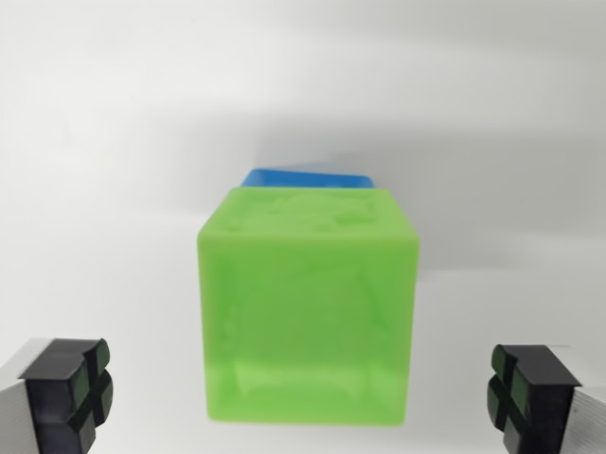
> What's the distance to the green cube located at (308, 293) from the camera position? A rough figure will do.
Maybe 12 centimeters.
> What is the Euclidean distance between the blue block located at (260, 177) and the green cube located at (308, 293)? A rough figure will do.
The distance is about 9 centimeters.
